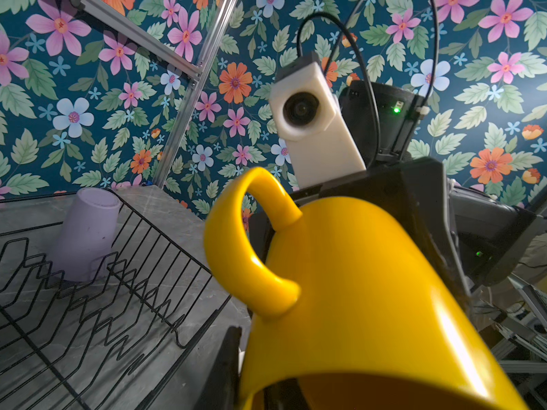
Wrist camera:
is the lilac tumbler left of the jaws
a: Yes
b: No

a: Yes

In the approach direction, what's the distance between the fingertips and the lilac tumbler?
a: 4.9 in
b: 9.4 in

b: 9.4 in

